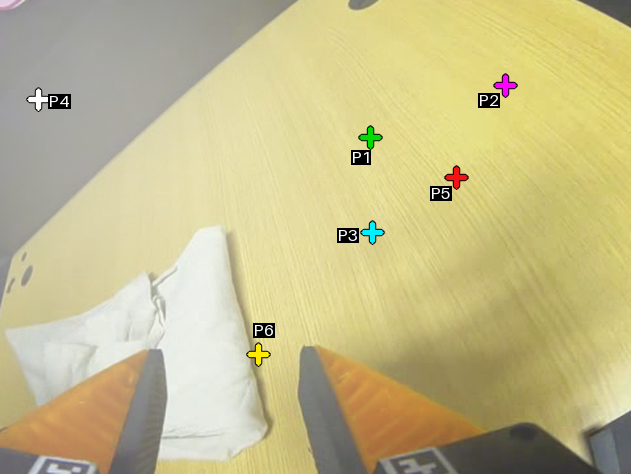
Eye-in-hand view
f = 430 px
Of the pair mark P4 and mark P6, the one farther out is mark P4.
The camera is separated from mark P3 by 11.9 in.
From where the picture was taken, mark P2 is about 10.7 in away.
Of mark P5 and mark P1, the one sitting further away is mark P1.
